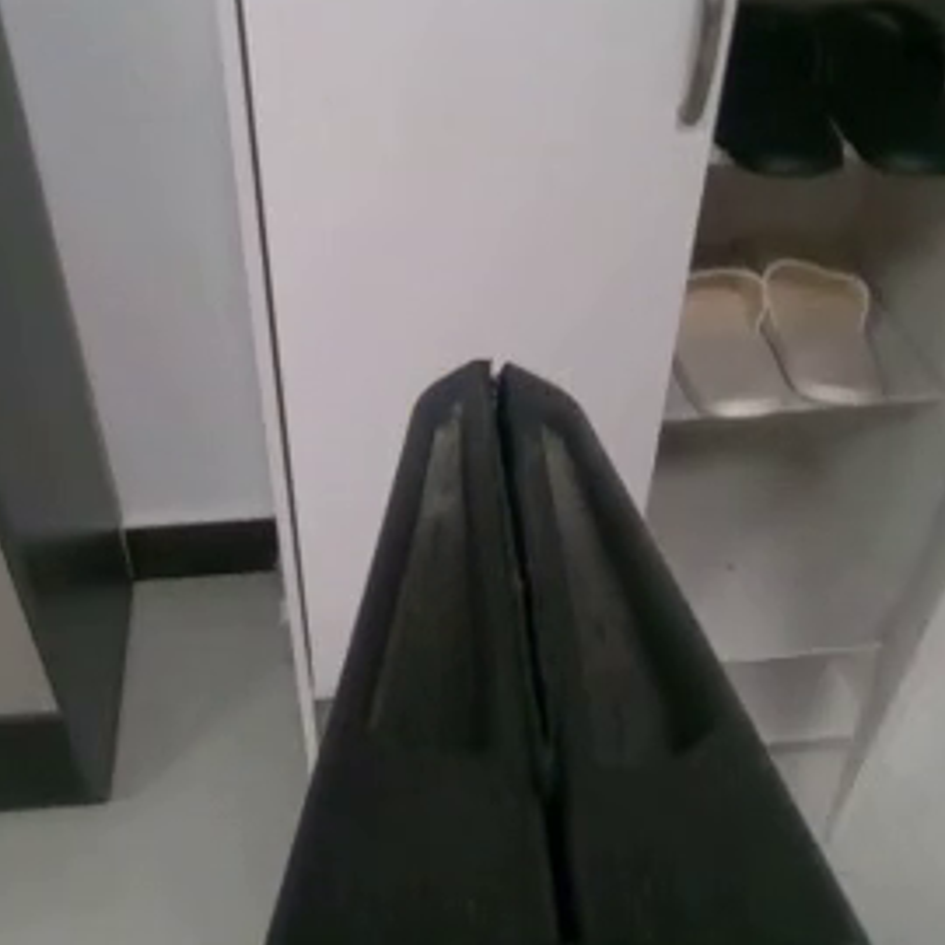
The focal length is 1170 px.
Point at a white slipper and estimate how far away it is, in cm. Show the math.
Position in the image: (813, 295)
Edge pixels: (773, 339), (866, 325)
Size in the image = √((866 - 773)² + (339 - 325)²) = 94 px
True size ≈ 7.1 cm
Depth = focal length × true size / size in the image = 1170 × 7.1 / 94 = 88.4 cm
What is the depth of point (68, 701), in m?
0.885
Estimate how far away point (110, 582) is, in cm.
103.3
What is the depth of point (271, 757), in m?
1.008
